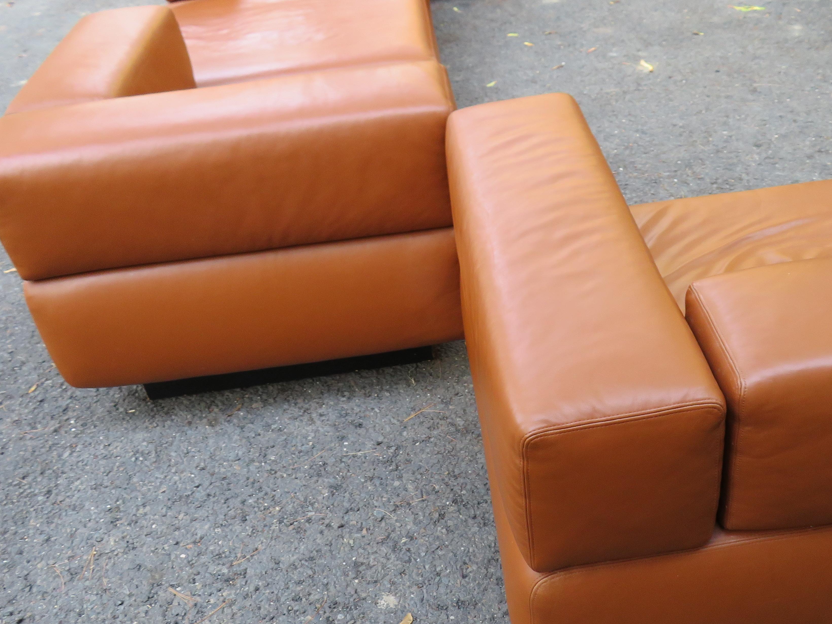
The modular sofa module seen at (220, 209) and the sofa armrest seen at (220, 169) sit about 0.07 m from each other.
